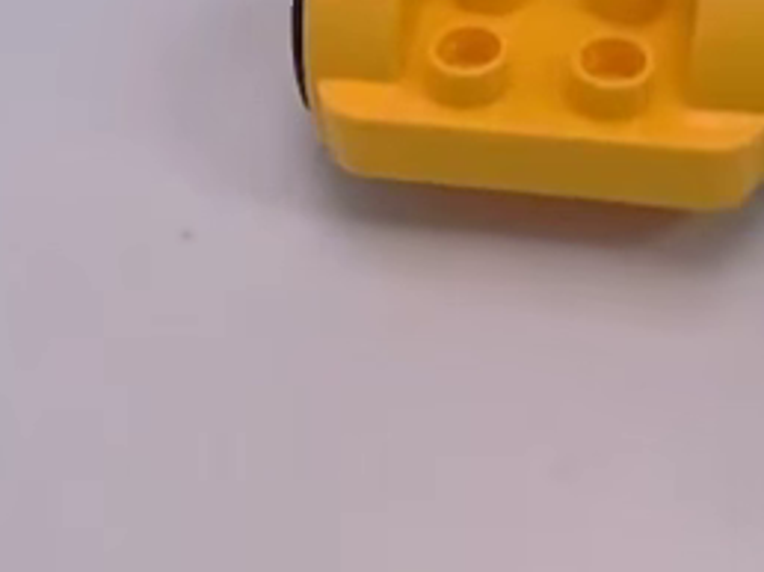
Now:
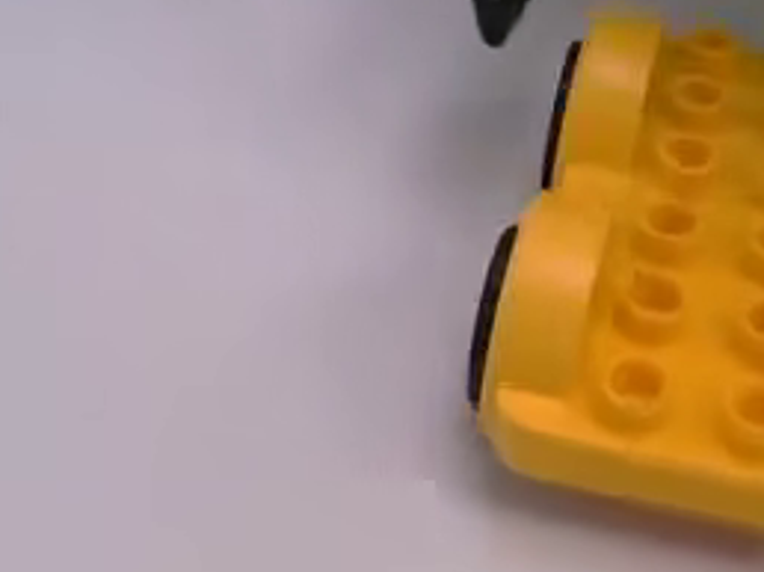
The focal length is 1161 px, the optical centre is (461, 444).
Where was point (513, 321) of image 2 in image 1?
[322, 2]
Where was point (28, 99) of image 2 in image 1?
out of view
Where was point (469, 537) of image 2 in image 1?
[322, 259]
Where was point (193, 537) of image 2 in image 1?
[26, 294]
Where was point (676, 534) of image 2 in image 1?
[550, 231]
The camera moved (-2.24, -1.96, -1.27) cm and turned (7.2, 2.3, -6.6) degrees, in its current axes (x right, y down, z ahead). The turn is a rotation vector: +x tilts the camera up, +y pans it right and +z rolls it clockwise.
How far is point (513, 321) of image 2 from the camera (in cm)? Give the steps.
In image 1: (322, 2)
Lens distortion: small
Corrected for the turn = (322, 2) rotated by (-7.2, -2.3, 6.6) degrees = (323, 145)
Shift in x = 323 - 513 = -190 px
Pixels from centre = 323 - 461 = -138 px
Depth = (focal length * move right - pixels from centre * move ahead) / shift = (1161 * (-2.24) - (-138) * (-1.27)) / (-190) = (-2600.64 - 175.26) / (-190) = -2775.9 / (-190) = 14.6 cm
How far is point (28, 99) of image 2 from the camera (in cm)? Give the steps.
In image 1: out of view, so can't triangulate
Estimated depth ~ 21.3 cm
